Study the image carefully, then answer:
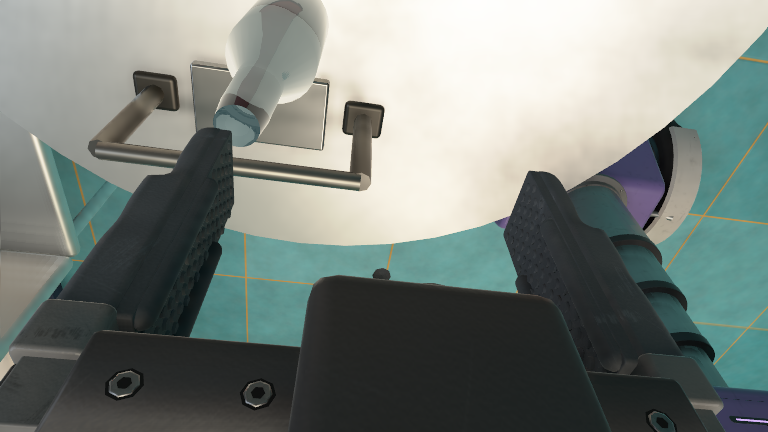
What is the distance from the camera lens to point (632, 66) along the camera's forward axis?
0.491 m

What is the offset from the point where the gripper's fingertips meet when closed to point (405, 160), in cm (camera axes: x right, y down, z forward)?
(2.7, -5.5, 39.6)

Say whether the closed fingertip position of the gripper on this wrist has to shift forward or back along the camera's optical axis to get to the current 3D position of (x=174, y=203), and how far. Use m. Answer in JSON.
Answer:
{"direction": "back", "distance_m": 0.047}

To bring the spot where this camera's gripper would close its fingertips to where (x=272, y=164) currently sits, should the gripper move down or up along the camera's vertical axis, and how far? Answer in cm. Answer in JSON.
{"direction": "up", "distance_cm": 3.4}

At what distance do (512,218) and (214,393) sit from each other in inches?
4.74

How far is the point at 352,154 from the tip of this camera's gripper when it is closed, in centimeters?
29.7

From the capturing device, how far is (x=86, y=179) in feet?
4.743

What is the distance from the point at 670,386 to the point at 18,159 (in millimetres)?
1058

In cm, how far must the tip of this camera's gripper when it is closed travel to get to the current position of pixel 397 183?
41.7

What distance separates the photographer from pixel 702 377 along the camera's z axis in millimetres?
92

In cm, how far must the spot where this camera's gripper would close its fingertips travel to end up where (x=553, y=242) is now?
5.9

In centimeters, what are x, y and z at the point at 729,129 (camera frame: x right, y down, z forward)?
(100.9, -25.3, 137.3)

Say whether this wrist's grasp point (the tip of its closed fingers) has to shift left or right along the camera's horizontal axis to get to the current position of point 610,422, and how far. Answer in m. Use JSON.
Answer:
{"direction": "right", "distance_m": 0.036}

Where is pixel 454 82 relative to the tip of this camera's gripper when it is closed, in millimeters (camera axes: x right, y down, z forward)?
(77, -132, 341)

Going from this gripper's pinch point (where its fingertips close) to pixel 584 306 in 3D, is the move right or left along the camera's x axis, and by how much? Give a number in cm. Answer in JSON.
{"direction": "right", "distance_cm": 4.8}

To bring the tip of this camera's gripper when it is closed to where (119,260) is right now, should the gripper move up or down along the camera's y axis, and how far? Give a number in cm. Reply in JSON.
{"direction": "down", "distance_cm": 1.9}

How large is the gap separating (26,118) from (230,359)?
594 mm

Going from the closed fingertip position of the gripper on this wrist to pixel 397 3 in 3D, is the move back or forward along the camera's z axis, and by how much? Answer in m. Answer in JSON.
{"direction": "forward", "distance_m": 0.293}

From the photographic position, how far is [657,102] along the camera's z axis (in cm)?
51.5

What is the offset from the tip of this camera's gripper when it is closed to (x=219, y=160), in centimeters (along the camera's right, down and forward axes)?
(-4.5, -0.6, -2.4)
